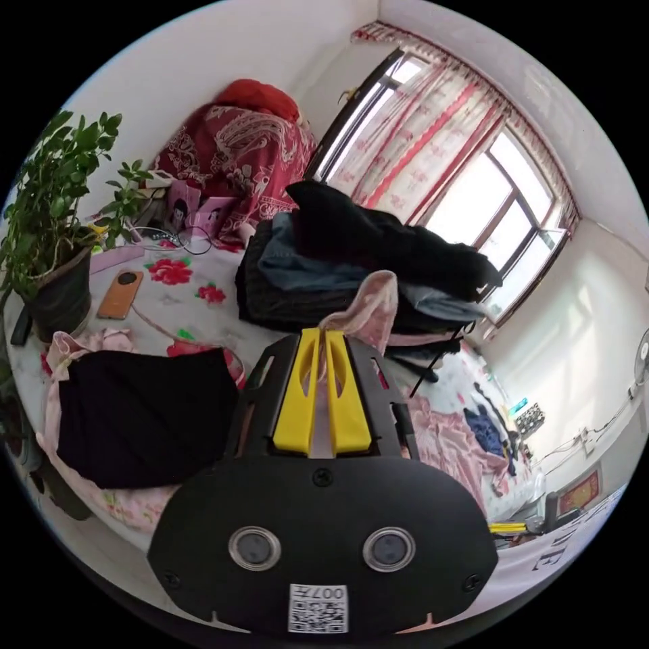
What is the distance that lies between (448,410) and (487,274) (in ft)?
2.192

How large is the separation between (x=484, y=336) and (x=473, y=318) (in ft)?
7.689

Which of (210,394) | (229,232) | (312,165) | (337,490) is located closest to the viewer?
(337,490)

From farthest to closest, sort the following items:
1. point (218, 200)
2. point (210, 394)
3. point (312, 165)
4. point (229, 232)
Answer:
point (312, 165) → point (229, 232) → point (218, 200) → point (210, 394)

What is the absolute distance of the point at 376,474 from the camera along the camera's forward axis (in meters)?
0.046

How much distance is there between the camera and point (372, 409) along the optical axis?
72mm

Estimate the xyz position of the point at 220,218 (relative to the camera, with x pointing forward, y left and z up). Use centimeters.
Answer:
(72.0, 50.5, 52.8)

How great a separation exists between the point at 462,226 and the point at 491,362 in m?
1.839

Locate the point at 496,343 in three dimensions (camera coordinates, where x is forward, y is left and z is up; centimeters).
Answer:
(205.5, -238.6, -17.9)

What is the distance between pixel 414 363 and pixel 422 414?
0.270 metres

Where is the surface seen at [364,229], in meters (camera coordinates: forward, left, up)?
(0.430, -0.091, 0.250)

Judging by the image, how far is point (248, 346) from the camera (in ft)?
1.608

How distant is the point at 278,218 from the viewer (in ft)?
1.665

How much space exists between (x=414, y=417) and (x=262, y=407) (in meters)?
0.670

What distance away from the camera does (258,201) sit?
755 mm

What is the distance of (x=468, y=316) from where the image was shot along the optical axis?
0.553 m

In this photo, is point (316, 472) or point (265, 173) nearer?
point (316, 472)

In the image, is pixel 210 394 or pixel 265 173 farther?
pixel 265 173

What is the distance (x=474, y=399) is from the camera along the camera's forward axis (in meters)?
1.057

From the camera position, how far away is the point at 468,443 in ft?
2.105

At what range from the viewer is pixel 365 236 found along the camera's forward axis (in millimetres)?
438

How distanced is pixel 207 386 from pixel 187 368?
0.051m

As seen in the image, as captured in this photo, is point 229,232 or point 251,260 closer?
point 251,260
